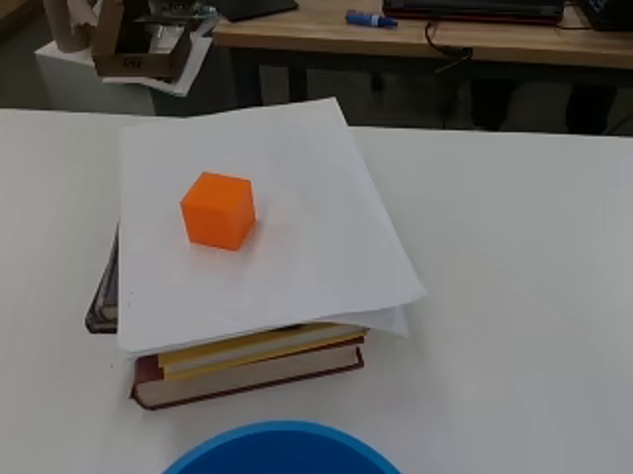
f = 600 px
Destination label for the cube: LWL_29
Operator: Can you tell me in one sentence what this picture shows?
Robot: An orange cube sits on white paper laid over some books on a white table, with a round blue object at the front and a cluttered wooden desk behind.
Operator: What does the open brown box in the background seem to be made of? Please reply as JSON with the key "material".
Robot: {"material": "cardboard"}
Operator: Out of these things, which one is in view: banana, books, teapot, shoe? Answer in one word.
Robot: Books
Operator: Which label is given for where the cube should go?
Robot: Label LWL_29
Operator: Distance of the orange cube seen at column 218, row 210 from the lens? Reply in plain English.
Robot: The photo places the orange cube seen at column 218, row 210 at a depth of 43.5 cm.
